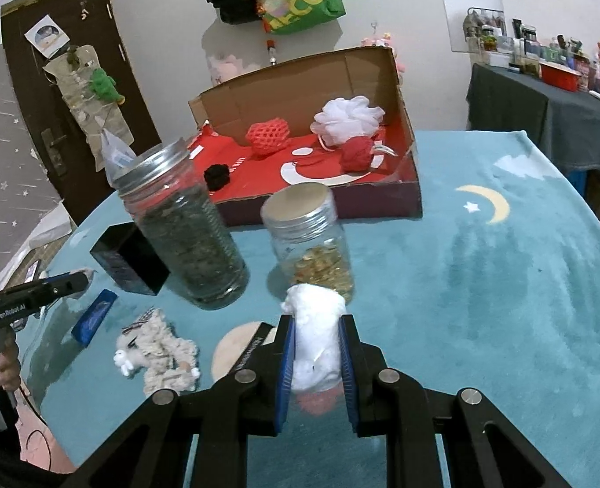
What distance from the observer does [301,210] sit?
0.447ft

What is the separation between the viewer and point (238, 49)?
106.3 centimetres

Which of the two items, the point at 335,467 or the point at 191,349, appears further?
the point at 191,349

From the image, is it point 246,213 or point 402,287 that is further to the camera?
point 246,213

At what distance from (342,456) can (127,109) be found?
181.8 centimetres

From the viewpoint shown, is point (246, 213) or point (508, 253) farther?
point (246, 213)

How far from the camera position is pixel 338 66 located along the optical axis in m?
0.355

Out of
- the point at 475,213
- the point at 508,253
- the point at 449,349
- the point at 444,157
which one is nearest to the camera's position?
the point at 449,349

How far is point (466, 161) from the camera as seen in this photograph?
0.905 feet

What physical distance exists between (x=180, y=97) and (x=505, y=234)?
1683 millimetres

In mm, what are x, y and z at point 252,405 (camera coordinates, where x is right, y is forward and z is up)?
(-14, 68, -47)

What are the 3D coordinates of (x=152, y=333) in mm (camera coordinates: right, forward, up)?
(-110, 172, -65)

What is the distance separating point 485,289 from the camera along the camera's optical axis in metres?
0.149

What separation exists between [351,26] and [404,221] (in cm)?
115.2

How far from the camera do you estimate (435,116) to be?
1.063 m

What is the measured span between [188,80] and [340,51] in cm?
130.0

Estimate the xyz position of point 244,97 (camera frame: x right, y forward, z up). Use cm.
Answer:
(-10.1, 42.6, 26.0)

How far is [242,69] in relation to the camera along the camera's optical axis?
1142 mm

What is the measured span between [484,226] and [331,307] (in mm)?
165

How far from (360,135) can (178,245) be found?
24.5 centimetres

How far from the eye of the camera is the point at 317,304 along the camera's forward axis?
0.384 feet

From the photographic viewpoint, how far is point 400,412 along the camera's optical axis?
0.189ft

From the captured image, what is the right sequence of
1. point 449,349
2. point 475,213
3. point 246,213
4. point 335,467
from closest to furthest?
point 335,467
point 449,349
point 475,213
point 246,213
